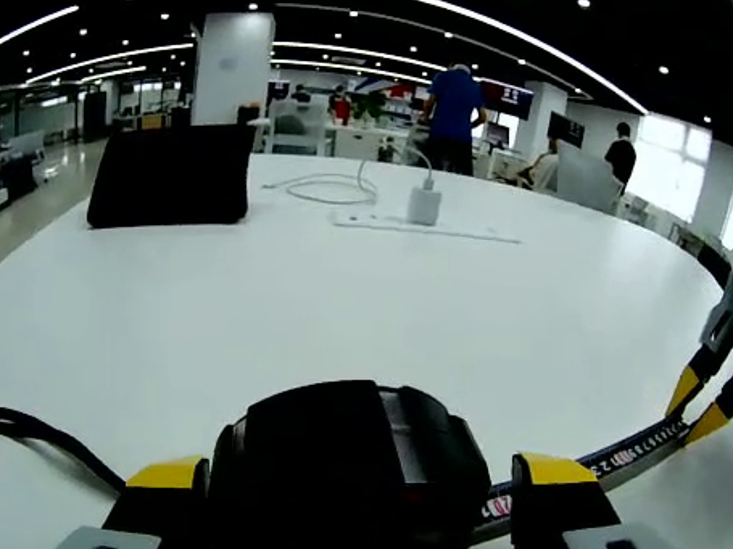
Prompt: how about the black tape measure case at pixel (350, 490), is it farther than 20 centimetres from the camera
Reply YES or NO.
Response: NO

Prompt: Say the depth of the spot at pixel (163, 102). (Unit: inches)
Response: Approx. 178 inches

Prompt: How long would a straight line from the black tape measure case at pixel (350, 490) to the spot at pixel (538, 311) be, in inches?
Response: Approx. 12 inches

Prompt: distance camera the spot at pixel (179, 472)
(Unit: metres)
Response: Approx. 0.08 metres

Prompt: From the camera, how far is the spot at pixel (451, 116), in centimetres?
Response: Approx. 255 centimetres

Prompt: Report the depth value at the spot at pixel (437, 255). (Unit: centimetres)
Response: Approx. 40 centimetres

